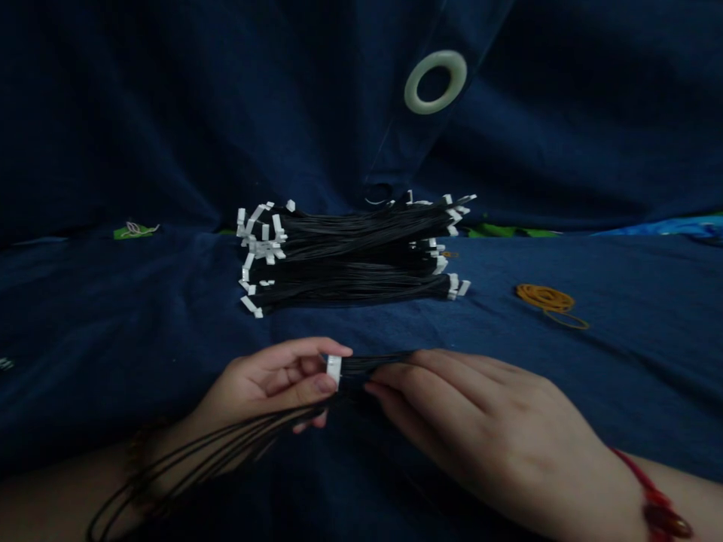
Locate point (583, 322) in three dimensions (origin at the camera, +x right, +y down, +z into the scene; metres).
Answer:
(0.253, 0.082, 0.352)

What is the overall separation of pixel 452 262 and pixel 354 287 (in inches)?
8.45

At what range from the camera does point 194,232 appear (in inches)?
16.13

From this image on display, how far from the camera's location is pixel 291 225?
0.300 meters

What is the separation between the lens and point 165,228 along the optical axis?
404 mm

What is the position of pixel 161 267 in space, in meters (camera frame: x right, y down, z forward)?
(-0.312, -0.008, 0.316)

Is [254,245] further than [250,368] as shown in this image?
Yes

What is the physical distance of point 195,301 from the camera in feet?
0.903

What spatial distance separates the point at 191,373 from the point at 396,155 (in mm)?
467

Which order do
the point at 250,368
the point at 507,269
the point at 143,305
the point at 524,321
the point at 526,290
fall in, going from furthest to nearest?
1. the point at 507,269
2. the point at 526,290
3. the point at 524,321
4. the point at 143,305
5. the point at 250,368

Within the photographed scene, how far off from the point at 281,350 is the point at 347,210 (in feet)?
1.246

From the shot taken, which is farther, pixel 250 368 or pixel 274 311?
pixel 274 311

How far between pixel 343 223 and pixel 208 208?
10.02 inches

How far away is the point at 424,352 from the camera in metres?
0.151

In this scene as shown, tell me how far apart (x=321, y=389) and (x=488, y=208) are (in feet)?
1.744

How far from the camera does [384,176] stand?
0.421 m

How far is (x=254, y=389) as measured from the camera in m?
0.142

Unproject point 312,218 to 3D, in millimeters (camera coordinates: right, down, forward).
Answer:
(-67, -94, 317)

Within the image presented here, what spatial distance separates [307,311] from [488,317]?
22.3cm

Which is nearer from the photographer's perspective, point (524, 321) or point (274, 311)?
point (274, 311)

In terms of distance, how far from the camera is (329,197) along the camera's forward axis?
42.6 cm

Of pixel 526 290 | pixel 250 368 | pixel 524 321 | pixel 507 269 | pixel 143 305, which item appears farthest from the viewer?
pixel 507 269

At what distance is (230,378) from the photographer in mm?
140
